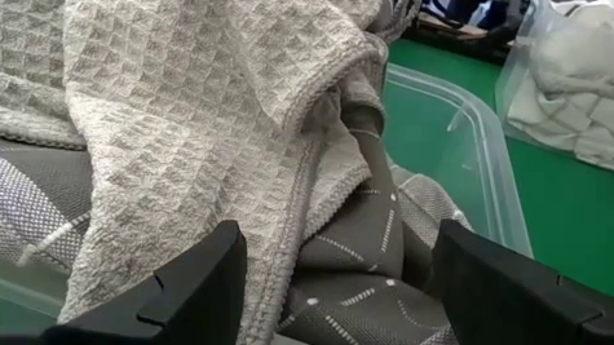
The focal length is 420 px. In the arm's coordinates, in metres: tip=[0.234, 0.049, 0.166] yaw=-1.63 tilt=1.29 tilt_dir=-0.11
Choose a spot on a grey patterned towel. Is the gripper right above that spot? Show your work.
Grey patterned towel: at (380, 283)
Going straight down, the gripper lands at: (318, 303)
Error right in the picture ~ 0.023 m
Error up in the picture ~ 0.015 m
Picture right, in the arm's axes = (cos(yaw), sin(yaw)) = (cos(-1.63), sin(-1.63)) = (-0.059, -0.998)
Picture up, in the arm's axes = (-sin(yaw), cos(yaw)) = (0.998, -0.059)
Move = error right * picture right + error up * picture up = 0.023 * (-0.059, -0.998) + 0.015 * (0.998, -0.059) = (0.014, -0.024) m
Goal = tip + move = (0.234, 0.049) + (0.014, -0.024) = (0.248, 0.025) m
Distance to move = sqrt(0.014**2 + (-0.024)**2) = 0.028 m
Lined up (within 0.02 m)? 0.028 >= 0.02, so no
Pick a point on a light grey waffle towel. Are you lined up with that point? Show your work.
Light grey waffle towel: at (180, 88)
Going straight down, the gripper lands at: (318, 303)
Error right in the picture ~ -0.055 m
Error up in the picture ~ 0.064 m
Picture right, in the arm's axes = (cos(yaw), sin(yaw)) = (cos(-1.63), sin(-1.63)) = (-0.059, -0.998)
Picture up, in the arm's axes = (-sin(yaw), cos(yaw)) = (0.998, -0.059)
Move = error right * picture right + error up * picture up = -0.055 * (-0.059, -0.998) + 0.064 * (0.998, -0.059) = (0.067, 0.051) m
Goal = tip + move = (0.234, 0.049) + (0.067, 0.051) = (0.301, 0.100) m
Distance to move = sqrt(0.067**2 + 0.051**2) = 0.084 m
Lined up (within 0.02 m)? 0.084 >= 0.02, so no
